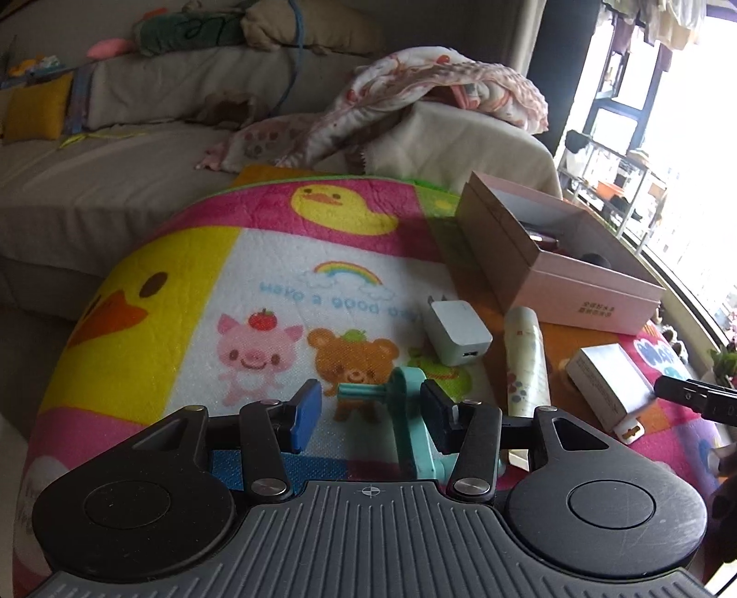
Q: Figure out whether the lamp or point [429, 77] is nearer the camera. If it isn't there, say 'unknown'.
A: unknown
Q: Point to a cream tube, then give the depth in cm. If it isn't there, say 'unknown'.
A: [525, 359], 21.0 centimetres
